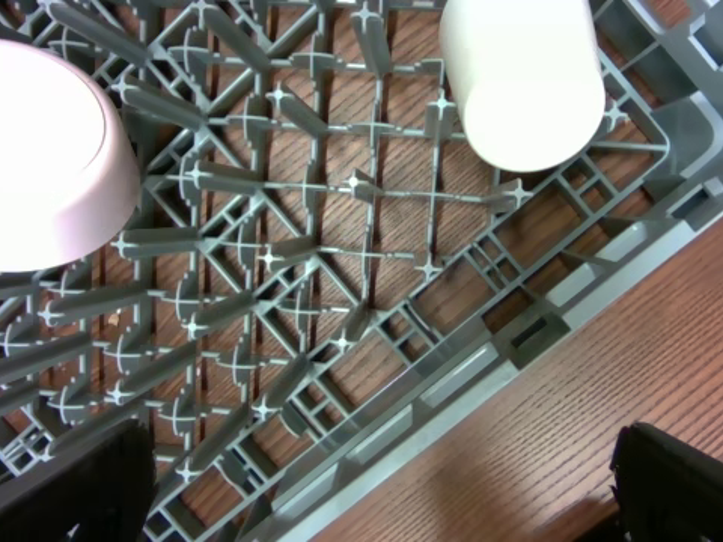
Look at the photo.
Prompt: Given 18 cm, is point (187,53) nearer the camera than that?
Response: no

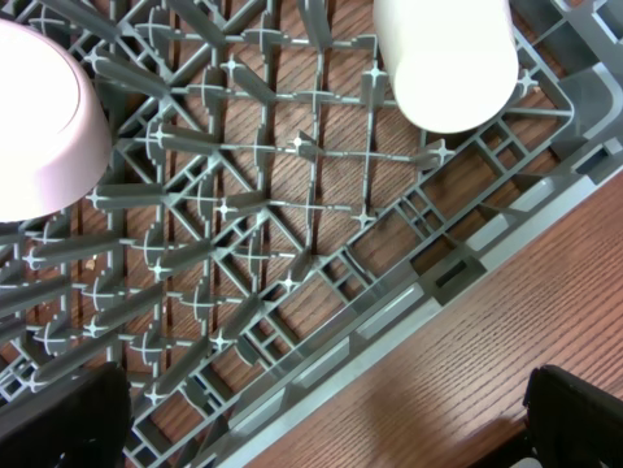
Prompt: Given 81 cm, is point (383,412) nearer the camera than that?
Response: yes

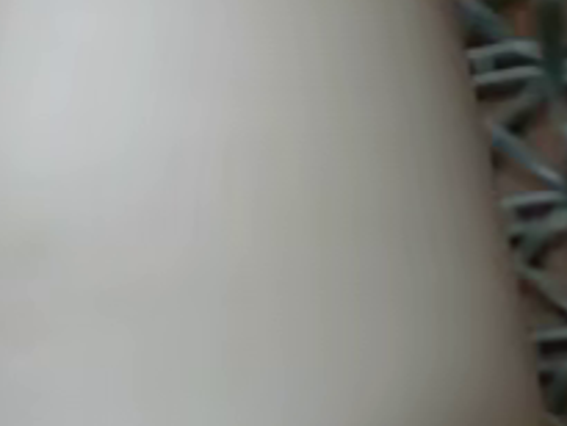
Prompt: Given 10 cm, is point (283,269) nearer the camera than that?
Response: yes

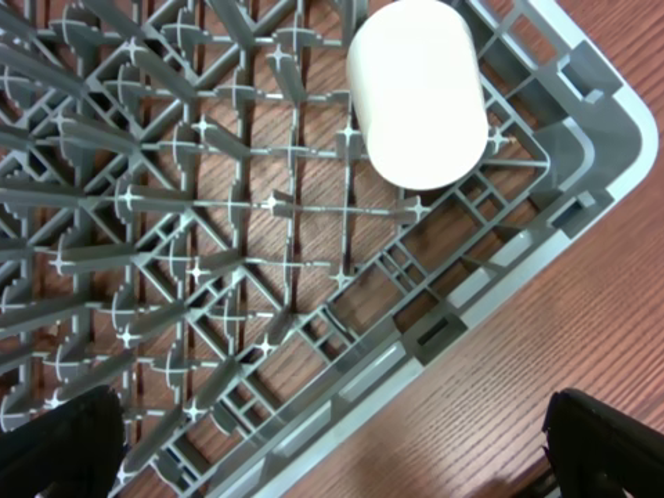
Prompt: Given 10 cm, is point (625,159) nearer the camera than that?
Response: no

